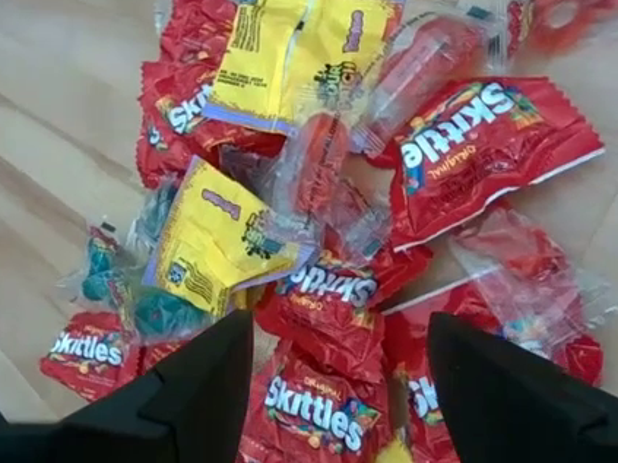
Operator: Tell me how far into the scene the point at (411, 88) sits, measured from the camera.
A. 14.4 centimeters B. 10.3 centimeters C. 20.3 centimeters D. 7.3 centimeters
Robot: C.
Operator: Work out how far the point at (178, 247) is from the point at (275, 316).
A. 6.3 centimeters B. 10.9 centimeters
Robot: A.
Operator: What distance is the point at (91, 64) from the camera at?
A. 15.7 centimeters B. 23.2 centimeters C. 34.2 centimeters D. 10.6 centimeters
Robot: C.
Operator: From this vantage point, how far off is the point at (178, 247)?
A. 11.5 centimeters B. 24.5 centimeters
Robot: B.
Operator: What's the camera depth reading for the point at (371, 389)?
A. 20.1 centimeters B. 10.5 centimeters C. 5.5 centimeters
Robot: A.
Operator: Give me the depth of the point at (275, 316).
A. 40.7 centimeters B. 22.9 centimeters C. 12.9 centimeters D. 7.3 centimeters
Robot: B.
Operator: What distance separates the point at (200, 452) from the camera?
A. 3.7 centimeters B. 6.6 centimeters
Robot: B.
